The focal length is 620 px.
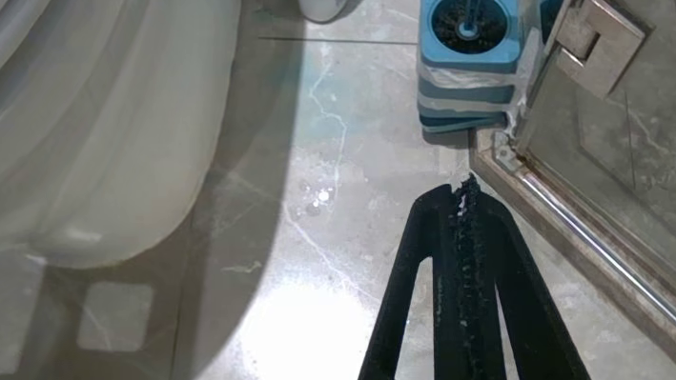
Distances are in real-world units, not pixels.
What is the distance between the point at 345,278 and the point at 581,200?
272 mm

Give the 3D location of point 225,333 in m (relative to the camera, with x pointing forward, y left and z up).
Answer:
(0.677, 0.120, -0.156)

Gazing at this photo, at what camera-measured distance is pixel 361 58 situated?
2.651 feet

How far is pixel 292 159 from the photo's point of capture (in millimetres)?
757

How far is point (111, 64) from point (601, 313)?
21.00 inches

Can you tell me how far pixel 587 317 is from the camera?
64.6 cm

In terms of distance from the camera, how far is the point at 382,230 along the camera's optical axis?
711mm

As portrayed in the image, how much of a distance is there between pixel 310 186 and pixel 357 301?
0.15 meters

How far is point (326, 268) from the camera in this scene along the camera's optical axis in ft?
2.29

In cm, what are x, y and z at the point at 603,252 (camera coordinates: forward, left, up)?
(63.8, -28.6, -6.7)

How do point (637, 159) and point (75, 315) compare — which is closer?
point (637, 159)

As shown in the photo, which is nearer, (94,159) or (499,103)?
(94,159)

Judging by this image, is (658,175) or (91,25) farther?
(658,175)

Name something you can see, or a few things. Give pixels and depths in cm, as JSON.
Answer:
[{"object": "marbled floor", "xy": [281, 207], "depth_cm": 73.3}]

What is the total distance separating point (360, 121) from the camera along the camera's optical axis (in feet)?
2.53

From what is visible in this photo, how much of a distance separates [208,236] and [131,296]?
106 millimetres

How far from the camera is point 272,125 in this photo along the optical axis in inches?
30.69

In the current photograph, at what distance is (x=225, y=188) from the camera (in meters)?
0.75
